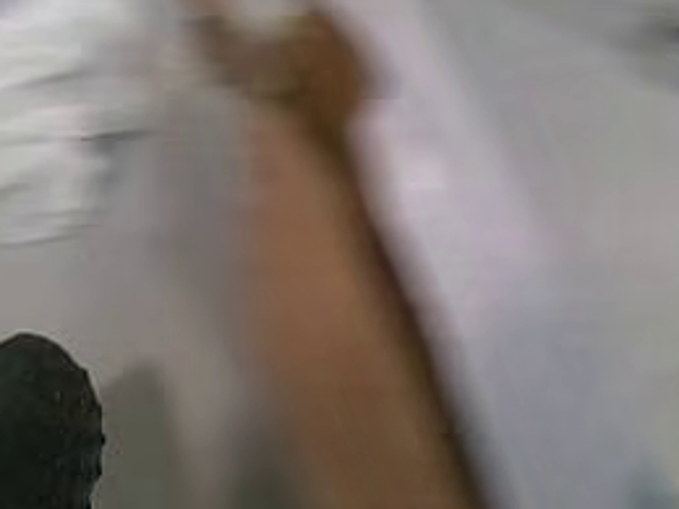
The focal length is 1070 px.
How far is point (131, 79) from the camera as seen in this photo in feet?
0.494

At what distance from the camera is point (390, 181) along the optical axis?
10.5 centimetres

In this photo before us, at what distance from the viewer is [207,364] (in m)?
0.119

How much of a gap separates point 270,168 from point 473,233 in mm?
21

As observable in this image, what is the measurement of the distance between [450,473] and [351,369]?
1.3cm

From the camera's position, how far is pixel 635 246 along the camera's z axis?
0.119m

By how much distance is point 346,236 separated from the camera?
10.0 cm

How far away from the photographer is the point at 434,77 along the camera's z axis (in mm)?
117

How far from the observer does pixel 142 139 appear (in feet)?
0.480

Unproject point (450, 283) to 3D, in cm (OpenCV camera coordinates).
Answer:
(1.1, 0.3, 10.0)

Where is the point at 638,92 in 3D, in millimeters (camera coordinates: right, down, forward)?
(38, -21, 137)

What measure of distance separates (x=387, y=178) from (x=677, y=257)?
36mm

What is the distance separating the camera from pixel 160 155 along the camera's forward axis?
0.144 meters

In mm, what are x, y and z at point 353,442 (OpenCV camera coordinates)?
(1, 17, 92)

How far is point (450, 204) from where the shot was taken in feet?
0.350

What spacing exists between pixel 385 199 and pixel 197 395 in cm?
3.1

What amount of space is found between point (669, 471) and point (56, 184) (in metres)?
0.085
